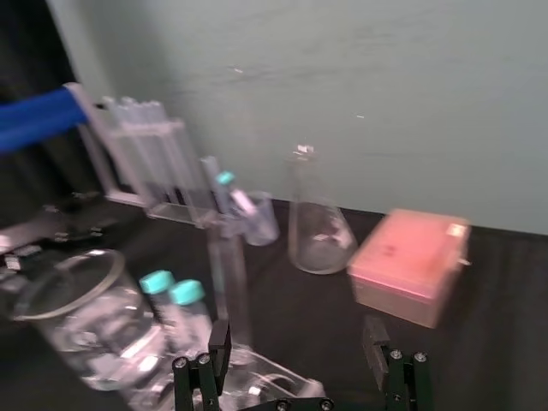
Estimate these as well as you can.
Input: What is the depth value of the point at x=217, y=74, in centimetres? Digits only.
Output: 84.0
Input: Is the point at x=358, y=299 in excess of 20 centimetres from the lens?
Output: Yes.
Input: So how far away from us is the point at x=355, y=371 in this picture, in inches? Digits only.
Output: 11.3
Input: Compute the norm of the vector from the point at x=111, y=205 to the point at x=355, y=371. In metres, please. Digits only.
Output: 0.569
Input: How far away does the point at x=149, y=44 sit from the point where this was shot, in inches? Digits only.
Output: 36.0
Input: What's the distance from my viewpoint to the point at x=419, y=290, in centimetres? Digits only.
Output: 28.7
